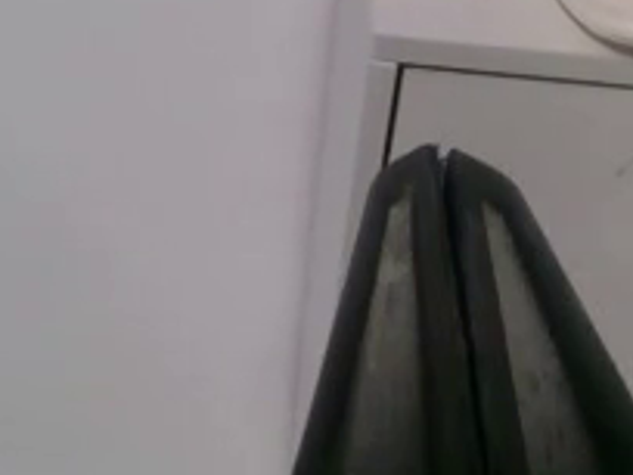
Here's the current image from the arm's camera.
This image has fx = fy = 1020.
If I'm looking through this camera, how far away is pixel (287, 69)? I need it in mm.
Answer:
709 millimetres.
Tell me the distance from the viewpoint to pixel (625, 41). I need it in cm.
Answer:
36 centimetres.
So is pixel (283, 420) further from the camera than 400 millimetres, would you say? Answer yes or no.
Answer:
Yes.
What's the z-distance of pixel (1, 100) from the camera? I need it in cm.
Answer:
73 centimetres.
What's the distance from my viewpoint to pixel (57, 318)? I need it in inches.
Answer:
34 inches.
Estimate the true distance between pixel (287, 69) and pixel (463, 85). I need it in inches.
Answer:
14 inches.
